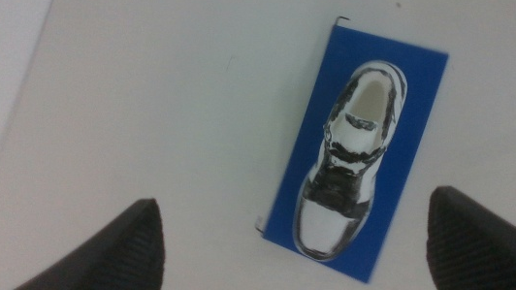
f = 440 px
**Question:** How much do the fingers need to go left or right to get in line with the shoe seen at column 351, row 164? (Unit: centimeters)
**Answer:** It comes to 4.4 cm right.

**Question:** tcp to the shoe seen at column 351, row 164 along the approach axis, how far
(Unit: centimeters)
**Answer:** Approximately 17.9 cm.

